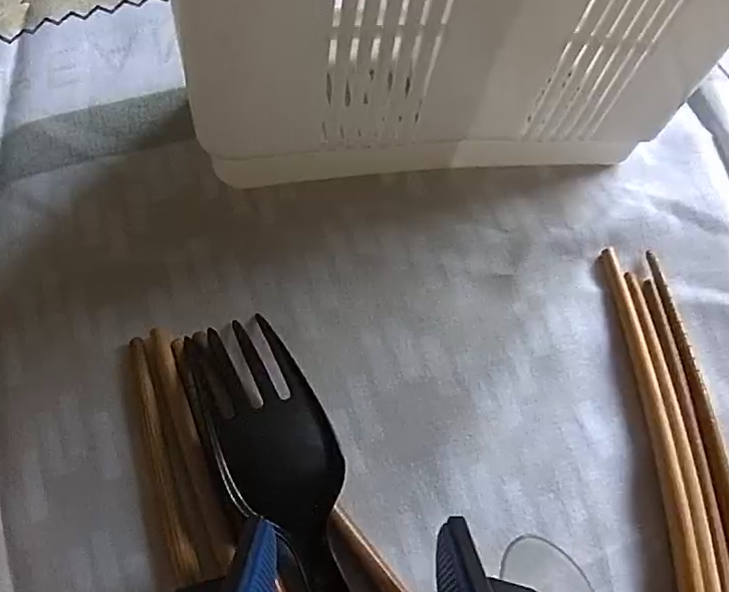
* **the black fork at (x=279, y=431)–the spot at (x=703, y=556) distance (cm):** 11.5
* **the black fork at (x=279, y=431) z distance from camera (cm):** 13.9
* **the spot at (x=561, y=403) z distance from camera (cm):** 15.4
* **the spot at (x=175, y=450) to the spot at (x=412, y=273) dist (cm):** 7.5
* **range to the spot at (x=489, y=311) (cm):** 16.2
